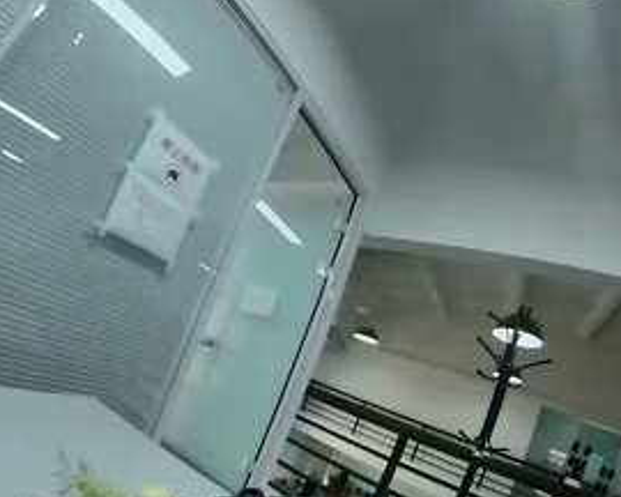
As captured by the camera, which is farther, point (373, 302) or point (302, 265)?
point (373, 302)

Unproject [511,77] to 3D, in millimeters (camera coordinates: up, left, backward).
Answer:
(1223, -1399, -2286)

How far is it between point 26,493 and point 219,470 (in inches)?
75.12

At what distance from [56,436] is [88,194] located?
770mm

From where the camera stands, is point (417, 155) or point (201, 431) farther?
point (417, 155)

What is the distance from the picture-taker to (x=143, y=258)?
3.879ft

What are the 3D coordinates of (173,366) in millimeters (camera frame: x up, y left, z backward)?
(-491, 575, -1323)

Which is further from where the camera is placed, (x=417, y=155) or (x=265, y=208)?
(x=417, y=155)

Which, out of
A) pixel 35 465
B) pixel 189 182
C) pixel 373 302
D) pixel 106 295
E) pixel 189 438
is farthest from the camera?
pixel 373 302

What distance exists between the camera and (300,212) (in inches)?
85.92

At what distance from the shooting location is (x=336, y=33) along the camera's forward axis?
2.12m

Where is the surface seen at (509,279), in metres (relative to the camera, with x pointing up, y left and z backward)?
(-0.312, -2.545, -4.260)

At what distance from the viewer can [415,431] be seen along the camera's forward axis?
186.0 cm

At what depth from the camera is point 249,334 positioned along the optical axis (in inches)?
84.05

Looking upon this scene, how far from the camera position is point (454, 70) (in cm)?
242.9

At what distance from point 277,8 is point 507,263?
1.99 meters

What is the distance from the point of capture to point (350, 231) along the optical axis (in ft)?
8.10

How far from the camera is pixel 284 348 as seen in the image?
2161 millimetres

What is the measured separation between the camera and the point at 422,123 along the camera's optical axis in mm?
2903

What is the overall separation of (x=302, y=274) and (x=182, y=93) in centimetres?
136.3

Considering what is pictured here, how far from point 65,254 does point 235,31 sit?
3.939 feet

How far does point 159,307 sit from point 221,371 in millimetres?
962

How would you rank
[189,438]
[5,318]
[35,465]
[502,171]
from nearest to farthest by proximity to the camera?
[35,465], [5,318], [189,438], [502,171]
